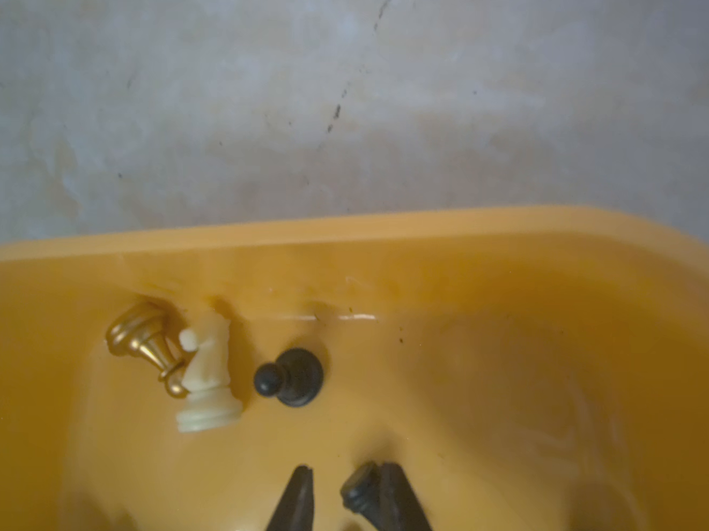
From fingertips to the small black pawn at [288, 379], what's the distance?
roughly 4.0 cm
